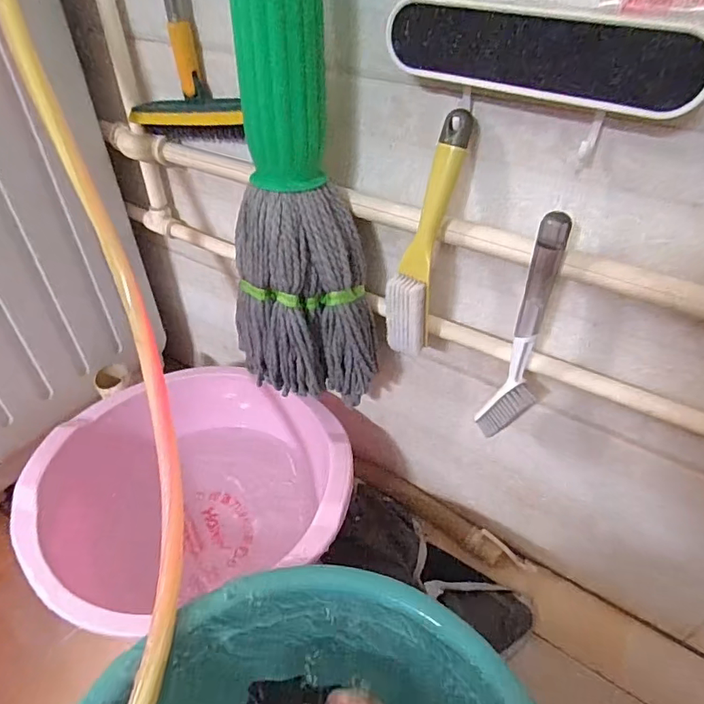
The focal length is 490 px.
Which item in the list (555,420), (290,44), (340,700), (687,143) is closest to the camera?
(687,143)

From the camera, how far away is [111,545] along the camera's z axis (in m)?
0.68

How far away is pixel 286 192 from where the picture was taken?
457mm

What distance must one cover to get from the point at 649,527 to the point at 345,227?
0.52 metres

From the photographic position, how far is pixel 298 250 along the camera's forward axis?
47.8cm

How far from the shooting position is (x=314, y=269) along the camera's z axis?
499 mm

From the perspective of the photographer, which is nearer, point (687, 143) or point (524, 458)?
point (687, 143)

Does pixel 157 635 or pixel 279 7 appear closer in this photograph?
pixel 279 7

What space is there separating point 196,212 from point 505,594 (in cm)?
68.0

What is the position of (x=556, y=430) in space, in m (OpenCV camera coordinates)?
(0.238, 0.091, 0.566)

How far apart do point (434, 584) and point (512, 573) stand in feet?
0.42

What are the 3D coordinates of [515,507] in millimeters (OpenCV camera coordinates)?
(226, 214, 670)

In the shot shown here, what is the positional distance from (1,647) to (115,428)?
345 mm

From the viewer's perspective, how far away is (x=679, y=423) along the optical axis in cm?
45.0

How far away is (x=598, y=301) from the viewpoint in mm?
449

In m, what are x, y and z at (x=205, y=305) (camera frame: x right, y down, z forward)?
(-0.268, -0.086, 0.904)

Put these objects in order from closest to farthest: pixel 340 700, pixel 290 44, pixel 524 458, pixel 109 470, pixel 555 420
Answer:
pixel 290 44 → pixel 340 700 → pixel 555 420 → pixel 524 458 → pixel 109 470

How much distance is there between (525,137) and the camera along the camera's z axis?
0.40 meters

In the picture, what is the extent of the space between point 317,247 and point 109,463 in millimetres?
461

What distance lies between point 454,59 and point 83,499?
678 millimetres

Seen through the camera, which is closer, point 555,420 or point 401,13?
point 401,13

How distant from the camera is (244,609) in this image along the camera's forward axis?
485 millimetres

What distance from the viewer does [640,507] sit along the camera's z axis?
1.910 feet
